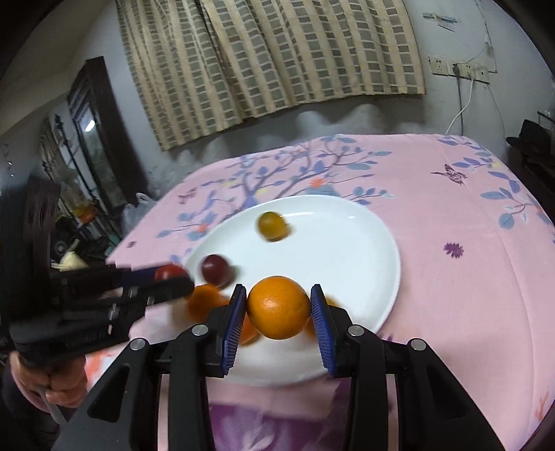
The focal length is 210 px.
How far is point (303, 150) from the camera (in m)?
0.506
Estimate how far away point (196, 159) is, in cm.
119.5
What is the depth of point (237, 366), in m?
0.162
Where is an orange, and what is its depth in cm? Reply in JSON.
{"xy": [278, 307], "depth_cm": 10.6}
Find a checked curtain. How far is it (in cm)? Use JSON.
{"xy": [271, 62], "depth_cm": 64.9}
